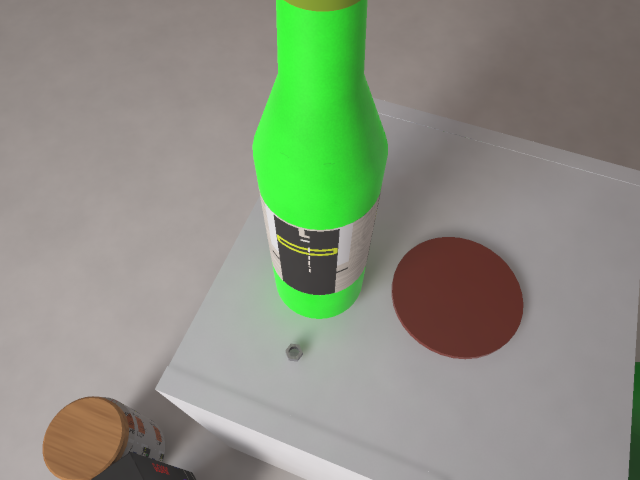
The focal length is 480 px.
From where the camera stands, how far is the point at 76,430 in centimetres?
43.4

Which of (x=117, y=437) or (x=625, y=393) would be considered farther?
(x=117, y=437)

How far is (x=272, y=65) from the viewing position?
2.811ft

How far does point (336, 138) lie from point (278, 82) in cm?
3.0

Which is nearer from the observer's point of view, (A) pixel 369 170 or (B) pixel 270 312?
(A) pixel 369 170

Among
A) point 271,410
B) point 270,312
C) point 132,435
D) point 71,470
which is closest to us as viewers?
point 271,410

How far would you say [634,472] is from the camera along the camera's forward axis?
1.752ft

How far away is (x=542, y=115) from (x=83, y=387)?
0.788 meters

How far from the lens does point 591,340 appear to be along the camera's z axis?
12.33 inches

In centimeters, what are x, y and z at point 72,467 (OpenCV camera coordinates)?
(-21.5, 19.7, 42.0)

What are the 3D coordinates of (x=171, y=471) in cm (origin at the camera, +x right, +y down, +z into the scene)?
(-13.6, 21.2, 44.2)

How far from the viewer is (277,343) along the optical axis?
12.25 inches

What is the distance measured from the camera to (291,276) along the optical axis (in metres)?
0.273

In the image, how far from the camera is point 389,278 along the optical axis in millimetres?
334

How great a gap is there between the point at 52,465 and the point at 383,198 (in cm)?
36.5

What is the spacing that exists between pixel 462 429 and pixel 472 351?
0.156ft

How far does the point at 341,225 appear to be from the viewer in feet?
0.719
